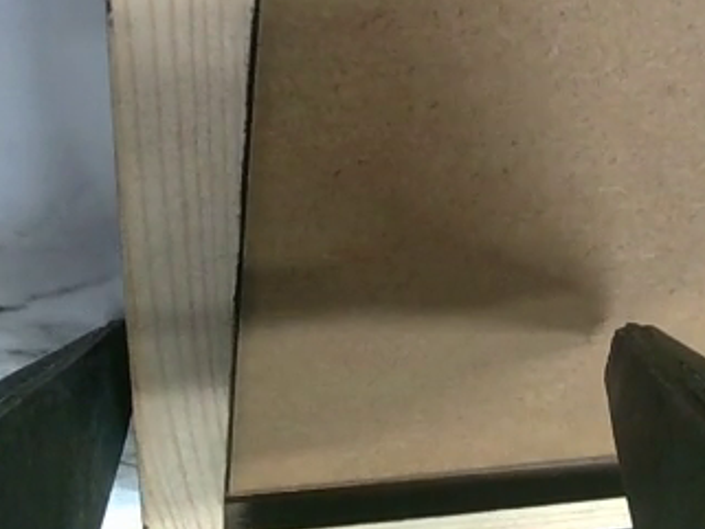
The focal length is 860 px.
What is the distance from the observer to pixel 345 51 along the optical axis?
11.5cm

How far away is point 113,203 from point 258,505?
7.3cm

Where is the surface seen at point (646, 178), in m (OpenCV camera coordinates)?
(0.048, -0.014, 0.137)

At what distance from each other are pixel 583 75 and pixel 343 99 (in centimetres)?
3.5

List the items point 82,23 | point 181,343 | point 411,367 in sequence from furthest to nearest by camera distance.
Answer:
point 411,367 → point 181,343 → point 82,23

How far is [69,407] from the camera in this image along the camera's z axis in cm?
12.2

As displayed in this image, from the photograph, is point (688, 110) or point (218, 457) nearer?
point (688, 110)

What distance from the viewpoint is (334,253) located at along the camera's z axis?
0.452 ft

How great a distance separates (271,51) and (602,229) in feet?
0.212

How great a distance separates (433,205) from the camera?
13.4cm

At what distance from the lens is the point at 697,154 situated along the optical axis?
5.33 inches

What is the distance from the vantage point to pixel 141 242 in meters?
0.123

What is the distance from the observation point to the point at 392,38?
115 millimetres

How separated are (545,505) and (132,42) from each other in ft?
0.431

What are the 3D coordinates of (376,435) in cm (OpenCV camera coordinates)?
(0.5, 3.3, 17.0)

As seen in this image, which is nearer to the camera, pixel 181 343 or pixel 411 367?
pixel 181 343

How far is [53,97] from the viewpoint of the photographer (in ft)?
0.390

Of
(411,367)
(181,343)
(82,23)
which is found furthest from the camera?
(411,367)

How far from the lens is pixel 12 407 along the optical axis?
10.6cm

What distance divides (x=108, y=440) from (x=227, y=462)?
0.027 m

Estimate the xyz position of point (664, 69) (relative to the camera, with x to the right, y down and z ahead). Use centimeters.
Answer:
(4.6, -2.9, 12.4)
